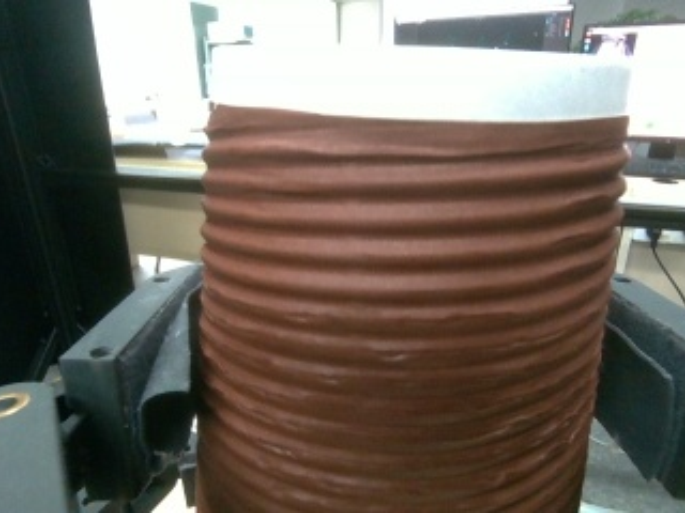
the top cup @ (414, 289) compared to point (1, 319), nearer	the top cup @ (414, 289)
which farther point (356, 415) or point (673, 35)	point (673, 35)
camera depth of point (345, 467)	0.062 metres
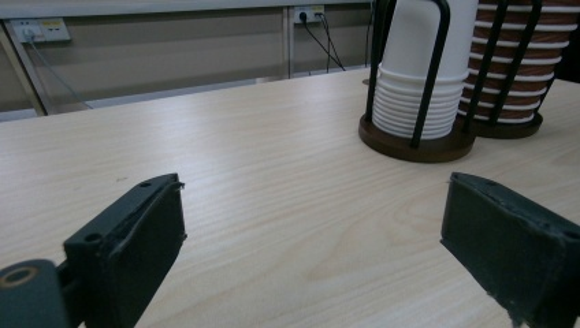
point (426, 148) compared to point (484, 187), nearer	point (484, 187)
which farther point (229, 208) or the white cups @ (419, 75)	the white cups @ (419, 75)
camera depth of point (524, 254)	0.064 metres
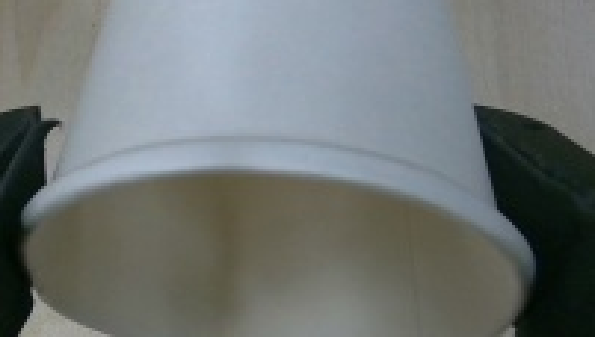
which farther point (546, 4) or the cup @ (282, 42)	point (546, 4)
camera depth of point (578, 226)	0.072 metres
